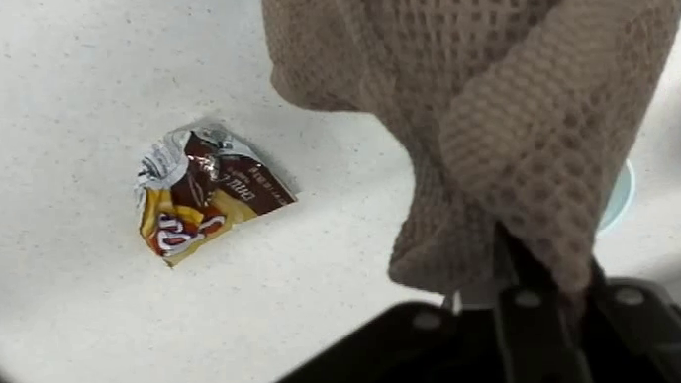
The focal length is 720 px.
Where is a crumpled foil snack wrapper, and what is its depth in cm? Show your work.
Location: (208, 187)
Edges: (140, 214), (260, 152)
Span in pixels = sqrt((260 - 140)^2 + (214 - 152)^2) = 135 px
Physical span: about 9.4 cm
Distance from the camera = focal length * physical span / span in pixels = 720 * 9.4 / 135 = 50.1 cm
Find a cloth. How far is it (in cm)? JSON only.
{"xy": [479, 21], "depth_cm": 15.1}
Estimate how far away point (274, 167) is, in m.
0.565
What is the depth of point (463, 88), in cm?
15.2
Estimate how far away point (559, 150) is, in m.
0.138
